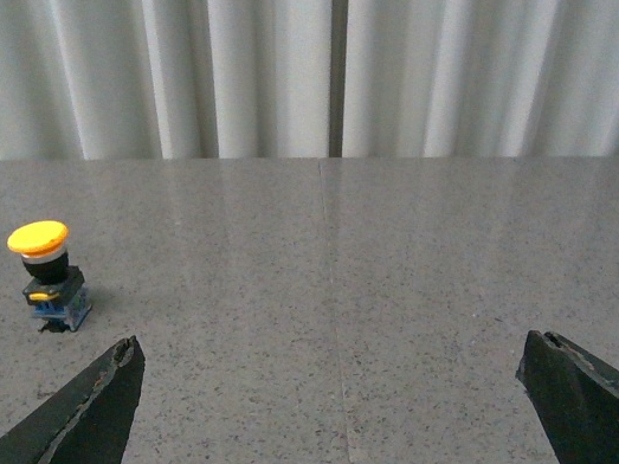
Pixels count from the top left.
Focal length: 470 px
Q1. The yellow cap at [37, 238] right of the gripper? Return JSON.
A1. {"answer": false}

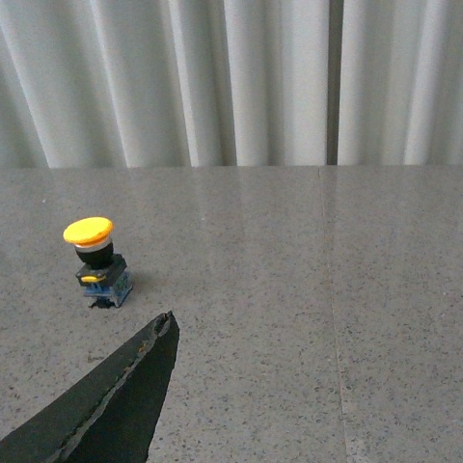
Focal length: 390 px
Q2. The yellow cap at [87, 231] right of the gripper? Return JSON.
A2. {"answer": false}

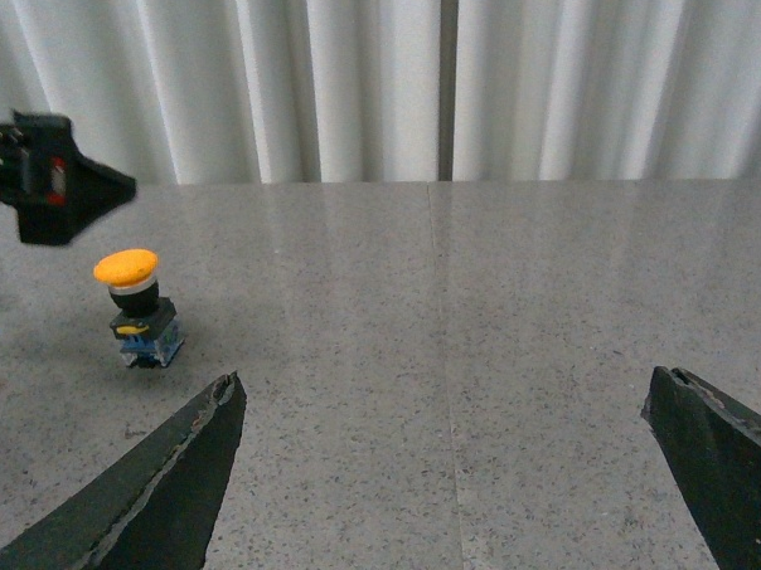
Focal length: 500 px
Q3. The yellow cap right of the gripper? Return JSON.
A3. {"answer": false}

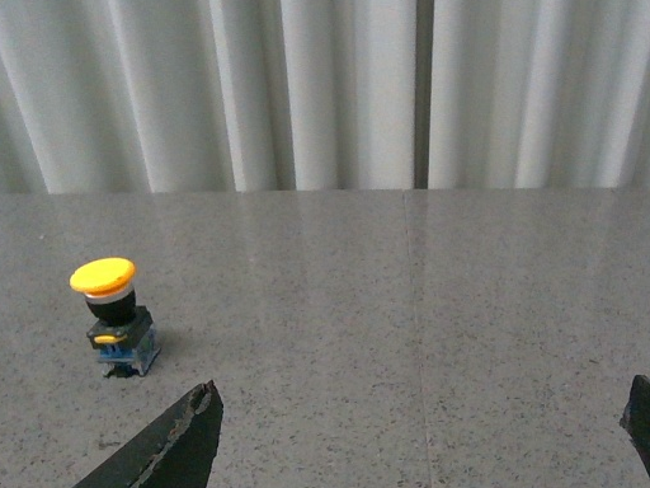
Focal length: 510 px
Q4. The yellow cap at [104, 276] right of the gripper? Return JSON.
A4. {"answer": false}

